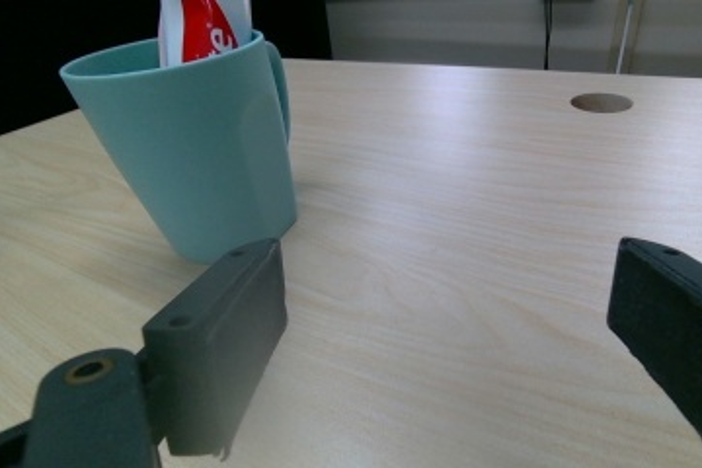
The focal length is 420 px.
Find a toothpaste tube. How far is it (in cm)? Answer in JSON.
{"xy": [203, 24], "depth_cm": 19.3}
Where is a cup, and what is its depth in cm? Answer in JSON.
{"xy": [188, 121], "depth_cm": 18.3}
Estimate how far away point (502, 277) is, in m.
0.194
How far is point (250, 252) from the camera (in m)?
0.091
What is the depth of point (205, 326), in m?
0.064
